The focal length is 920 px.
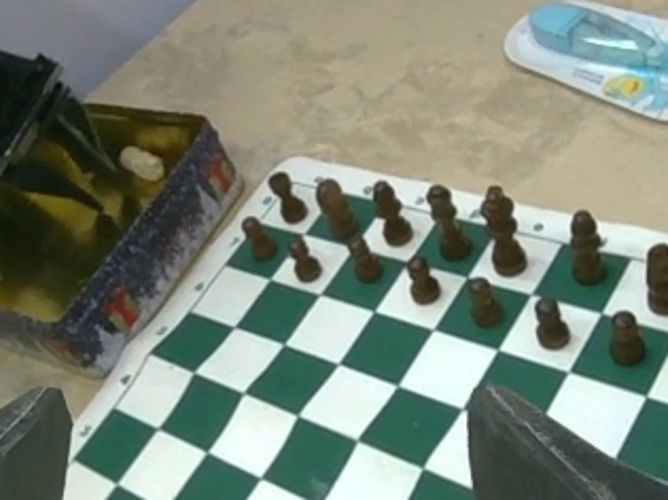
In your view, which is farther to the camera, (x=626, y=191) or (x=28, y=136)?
(x=28, y=136)

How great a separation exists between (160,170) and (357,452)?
0.258m

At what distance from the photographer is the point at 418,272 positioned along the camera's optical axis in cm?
48.6

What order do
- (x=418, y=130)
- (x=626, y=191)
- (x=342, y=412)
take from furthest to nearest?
(x=418, y=130)
(x=626, y=191)
(x=342, y=412)

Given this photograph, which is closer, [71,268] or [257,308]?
[257,308]

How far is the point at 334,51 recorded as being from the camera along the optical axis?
0.683m

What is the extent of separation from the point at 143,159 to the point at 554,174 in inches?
10.32

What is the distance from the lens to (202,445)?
0.476 meters

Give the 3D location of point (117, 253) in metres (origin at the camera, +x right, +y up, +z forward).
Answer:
(-0.124, -0.002, 0.520)

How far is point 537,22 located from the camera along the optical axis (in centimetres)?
60.5

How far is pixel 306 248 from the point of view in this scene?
20.82 inches

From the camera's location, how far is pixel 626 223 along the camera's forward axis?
490 millimetres

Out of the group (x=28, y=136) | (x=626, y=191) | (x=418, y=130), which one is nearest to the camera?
(x=626, y=191)

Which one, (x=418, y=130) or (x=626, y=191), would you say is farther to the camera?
(x=418, y=130)

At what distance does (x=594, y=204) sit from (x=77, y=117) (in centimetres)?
31.6

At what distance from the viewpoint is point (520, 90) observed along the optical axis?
1.934 feet

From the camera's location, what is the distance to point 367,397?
0.464 meters

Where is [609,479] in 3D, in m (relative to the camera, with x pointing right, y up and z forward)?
(0.030, -0.025, 0.102)

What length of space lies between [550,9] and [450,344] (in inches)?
9.91

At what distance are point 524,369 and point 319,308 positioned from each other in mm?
124

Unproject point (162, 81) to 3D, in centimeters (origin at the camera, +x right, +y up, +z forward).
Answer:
(-13.7, 13.3, 73.3)

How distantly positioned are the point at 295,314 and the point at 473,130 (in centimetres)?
16.4

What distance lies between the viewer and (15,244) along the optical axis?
0.637 metres
